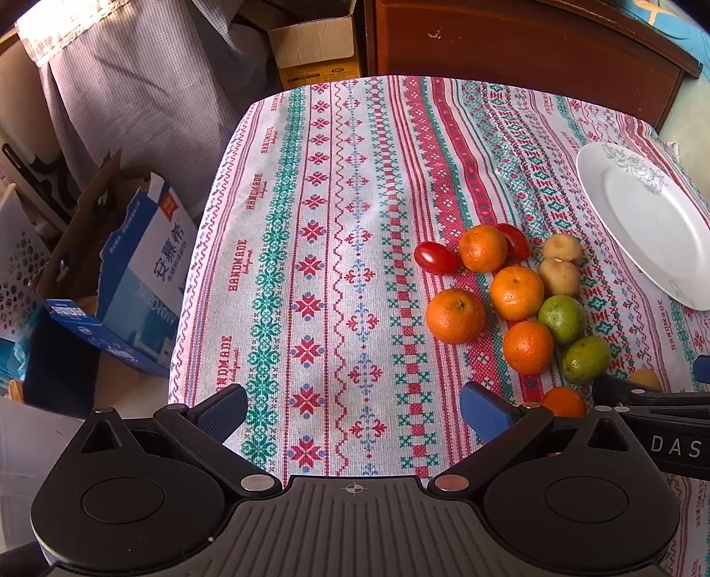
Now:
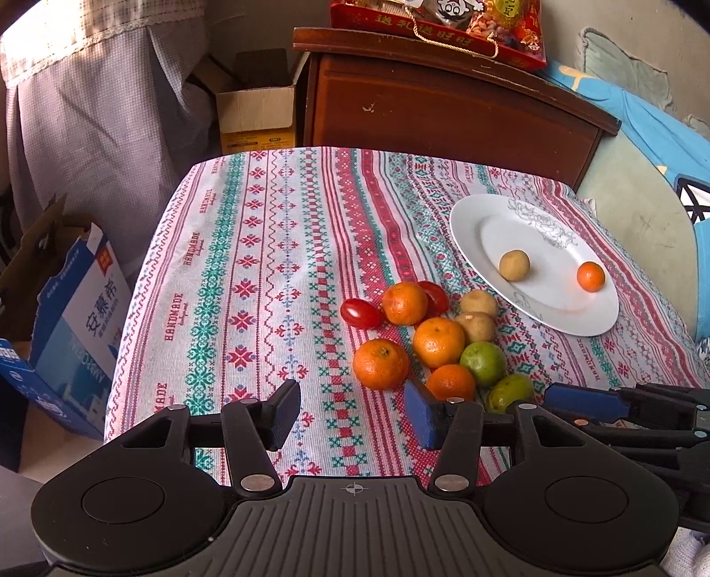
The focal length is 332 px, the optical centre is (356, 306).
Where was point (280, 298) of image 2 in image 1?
[349, 240]
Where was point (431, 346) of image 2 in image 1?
[509, 298]
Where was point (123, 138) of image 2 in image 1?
[173, 86]
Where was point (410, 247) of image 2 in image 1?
[489, 183]
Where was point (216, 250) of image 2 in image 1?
[281, 191]
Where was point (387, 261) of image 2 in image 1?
[464, 198]
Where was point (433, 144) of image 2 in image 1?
[508, 73]
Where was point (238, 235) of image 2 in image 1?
[304, 173]
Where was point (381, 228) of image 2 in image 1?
[457, 162]
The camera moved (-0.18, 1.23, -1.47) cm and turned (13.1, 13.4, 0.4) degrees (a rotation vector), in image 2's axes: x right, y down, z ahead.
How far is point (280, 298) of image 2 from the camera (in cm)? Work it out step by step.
In image 1: (349, 240)
Lens distortion: small
With the camera's turn undone = (349, 240) rotated by (-13.1, -13.4, -0.4) degrees = (270, 317)
Parallax in y = 317 - 298 = 19 px
Pixels from centre = 317 - 306 = 11 px
Depth = (focal length * move down - pixels from centre * move ahead) / parallax = (332 * 1.23 - 11 * (-1.47)) / 19 = (408.36 - (-16.17)) / 19 = 424.53 / 19 = 22.3 cm
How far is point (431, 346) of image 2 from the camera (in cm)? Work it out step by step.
In image 1: (509, 298)
Lens distortion: too large to triangulate
Estimated depth ~ 19.9 cm
